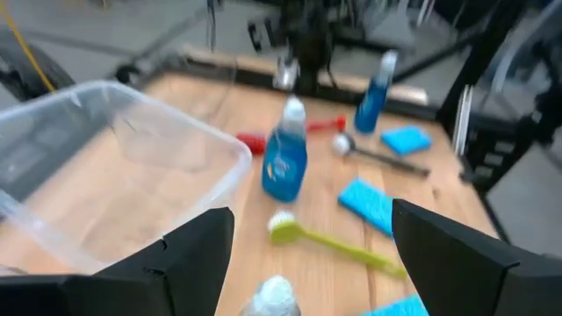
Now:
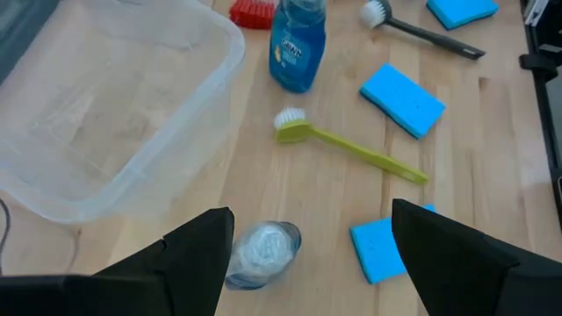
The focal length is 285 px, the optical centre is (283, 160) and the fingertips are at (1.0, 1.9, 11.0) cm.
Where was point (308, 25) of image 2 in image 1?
[294, 147]
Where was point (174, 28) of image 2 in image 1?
[191, 148]
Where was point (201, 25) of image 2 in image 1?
[212, 146]
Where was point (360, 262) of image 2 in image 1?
out of view
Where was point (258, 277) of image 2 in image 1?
out of view
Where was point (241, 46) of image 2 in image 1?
[248, 156]
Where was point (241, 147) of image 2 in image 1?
[239, 249]
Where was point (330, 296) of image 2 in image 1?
out of view
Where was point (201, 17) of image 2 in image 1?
[213, 138]
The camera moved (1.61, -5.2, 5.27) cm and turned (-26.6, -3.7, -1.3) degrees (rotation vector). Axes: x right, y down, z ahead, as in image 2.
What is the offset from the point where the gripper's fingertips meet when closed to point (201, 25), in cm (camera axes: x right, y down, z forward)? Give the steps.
Same point in image 1: (212, 146)
Lens distortion: small
Without the rotation = (212, 146) rotated by (26.6, 3.7, 1.3) degrees = (225, -1)
Parallax in y = -1 - 25 = -26 px
Pixels from centre = -1 - 160 = -161 px
Depth = (focal length × move down - pixels from centre × move ahead) / parallax = (285 × (-5.2) - (-161) × 5.27) / (-26) = (-1482 - (-848.47)) / (-26) = -633.53 / (-26) = 24.4 cm
Right of the camera = (x - centre x) × depth / focal length = (201 - 283) × 24.4 / 285 = -7.0 cm
Down from the camera = (y - centre y) × depth / focal length = (25 - 160) × 24.4 / 285 = -11.6 cm
From the fingertips = (right, down, depth) - fingertips = (-7.0, -11.6, 24.4) - (1.0, 1.9, 11.0) = (-8.0, -13.5, 13.4) cm
Would closing now pinch that exact spot? no
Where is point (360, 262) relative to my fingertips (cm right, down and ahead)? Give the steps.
Same point in image 1: out of view, so can't triangulate
Depth by eye ≈ 31.0 cm
Right of the camera = (x - centre x) × depth / focal length = (360 - 283) × 31.0 / 285 = 8.4 cm
Down from the camera = (y - centre y) × depth / focal length = (262 - 160) × 31.0 / 285 = 11.1 cm
From the fingertips = (right, down, depth) - fingertips = (8.4, 11.1, 31.0) - (1.0, 1.9, 11.0) = (7.4, 9.2, 20.0) cm
Would closing now pinch that exact spot? no
